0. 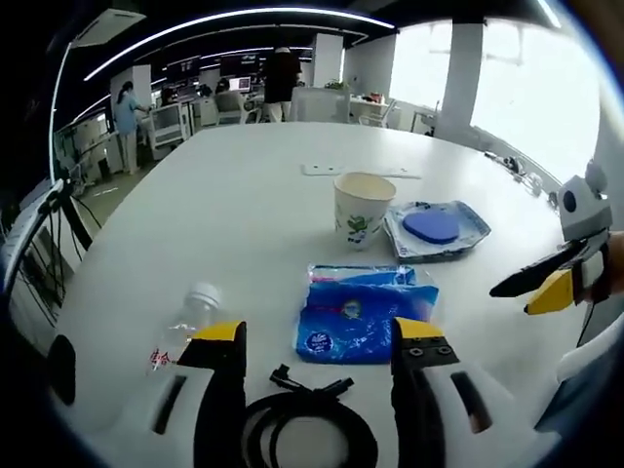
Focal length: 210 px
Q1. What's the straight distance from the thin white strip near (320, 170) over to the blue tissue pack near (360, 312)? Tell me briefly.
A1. ~0.335 m

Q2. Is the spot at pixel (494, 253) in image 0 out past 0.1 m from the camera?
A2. yes

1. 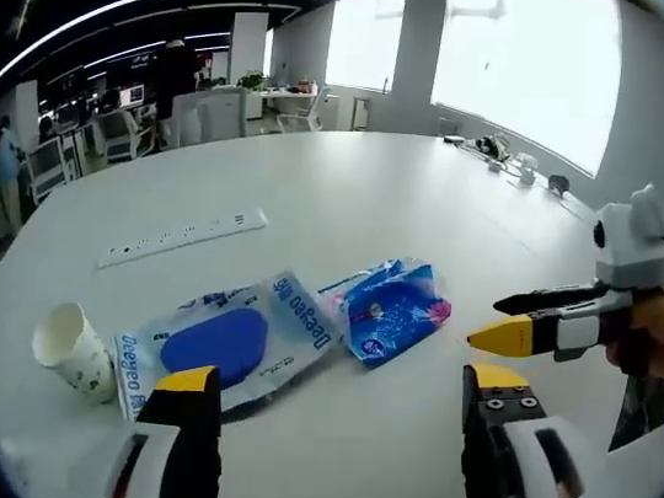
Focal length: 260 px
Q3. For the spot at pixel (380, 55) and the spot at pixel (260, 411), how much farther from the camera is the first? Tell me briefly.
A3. About 2.457 m.

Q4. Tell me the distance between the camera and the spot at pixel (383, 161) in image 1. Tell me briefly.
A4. The depth is 0.704 m.

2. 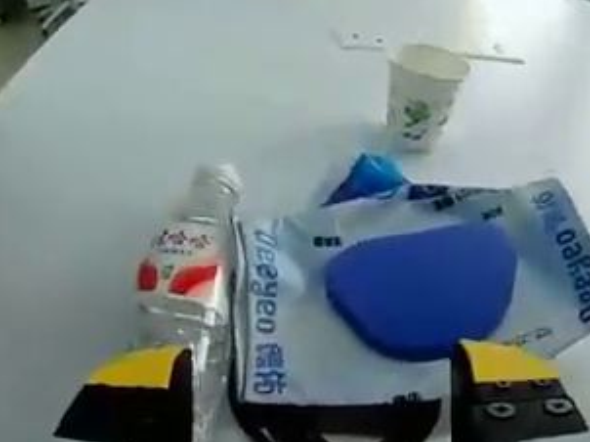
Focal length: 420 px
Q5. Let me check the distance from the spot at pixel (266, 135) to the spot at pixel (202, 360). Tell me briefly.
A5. ~0.235 m

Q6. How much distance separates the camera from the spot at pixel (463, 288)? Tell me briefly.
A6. The depth is 0.212 m.

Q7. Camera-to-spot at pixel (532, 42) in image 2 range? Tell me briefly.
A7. 0.590 m, roughly.

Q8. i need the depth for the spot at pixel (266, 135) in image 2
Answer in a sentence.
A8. The camera is 0.367 m from the spot at pixel (266, 135) in image 2.

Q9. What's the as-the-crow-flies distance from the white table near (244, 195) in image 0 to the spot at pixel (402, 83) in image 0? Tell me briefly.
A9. About 4.364 m, straight-line.

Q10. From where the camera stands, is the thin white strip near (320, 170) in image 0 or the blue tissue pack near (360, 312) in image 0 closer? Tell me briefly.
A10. Going with the blue tissue pack.

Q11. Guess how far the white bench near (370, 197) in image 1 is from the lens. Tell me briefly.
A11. 0.504 m, roughly.

